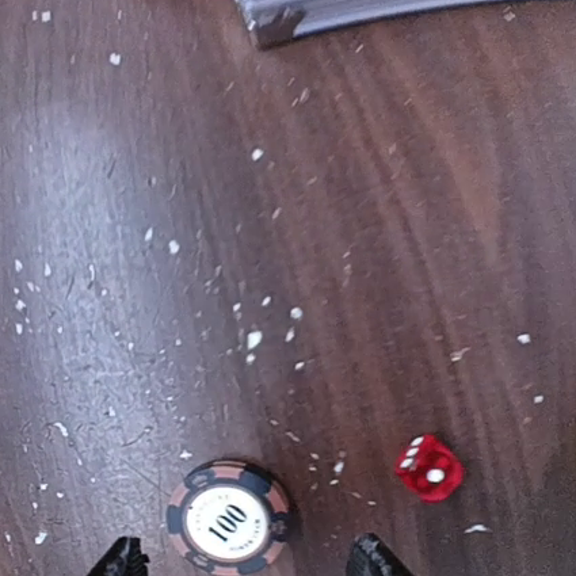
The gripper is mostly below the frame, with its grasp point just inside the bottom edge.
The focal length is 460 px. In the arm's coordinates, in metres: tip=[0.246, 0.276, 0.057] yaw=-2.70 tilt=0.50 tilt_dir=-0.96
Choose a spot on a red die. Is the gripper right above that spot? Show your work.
Red die: at (430, 470)
Spot straight below the gripper: (260, 497)
Gap right in the image: about 0.051 m
Gap up in the image: about 0.009 m
Image right, in the arm's axes = (cos(yaw), sin(yaw)) = (cos(-2.70), sin(-2.70)) = (-0.904, -0.427)
Image up, in the arm's axes = (-sin(yaw), cos(yaw)) = (0.427, -0.904)
Move = gap right * image right + gap up * image up = 0.051 * (-0.904, -0.427) + 0.009 * (0.427, -0.904) = (-0.042, -0.030) m
New position = tip + move = (0.246, 0.276) + (-0.042, -0.030) = (0.204, 0.246) m
Distance to move = sqrt((-0.042)^2 + (-0.030)^2) = 0.052 m
Lined up (within 0.02 m)? 0.052 >= 0.02, so no
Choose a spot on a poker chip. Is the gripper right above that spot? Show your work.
Poker chip: at (228, 511)
Spot straight below the gripper: (260, 497)
Gap right in the image: about -0.010 m
Gap up in the image: about -0.005 m
Image right, in the arm's axes = (cos(yaw), sin(yaw)) = (cos(-2.70), sin(-2.70)) = (-0.904, -0.427)
Image up, in the arm's axes = (-sin(yaw), cos(yaw)) = (0.427, -0.904)
Move = gap right * image right + gap up * image up = -0.010 * (-0.904, -0.427) + (-0.005) * (0.427, -0.904) = (0.007, 0.009) m
New position = tip + move = (0.246, 0.276) + (0.007, 0.009) = (0.253, 0.285) m
Distance to move = sqrt(0.007^2 + 0.009^2) = 0.011 m
Lined up (within 0.02 m)? 0.011 < 0.02, so yes
